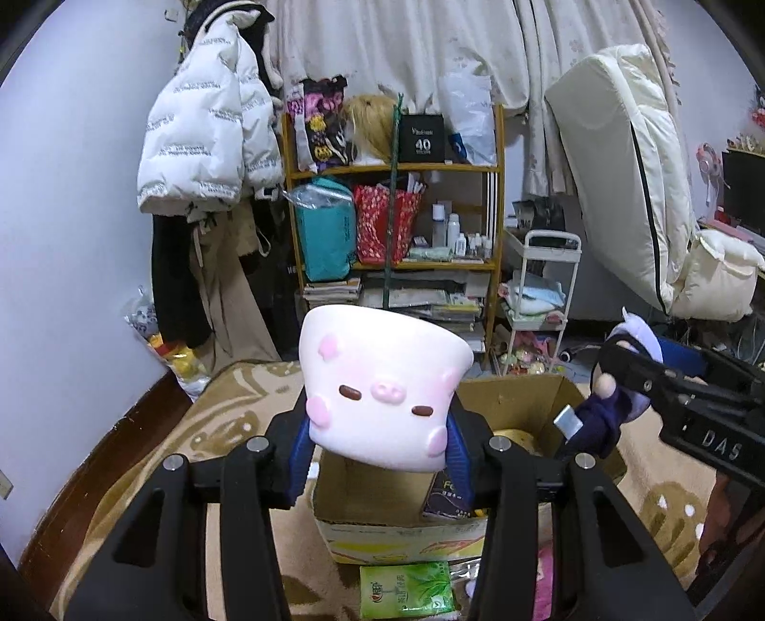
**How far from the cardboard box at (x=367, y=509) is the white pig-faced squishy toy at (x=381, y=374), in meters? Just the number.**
0.235

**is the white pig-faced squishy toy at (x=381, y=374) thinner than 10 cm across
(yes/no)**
Yes

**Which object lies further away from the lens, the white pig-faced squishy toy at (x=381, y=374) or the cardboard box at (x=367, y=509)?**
cardboard box

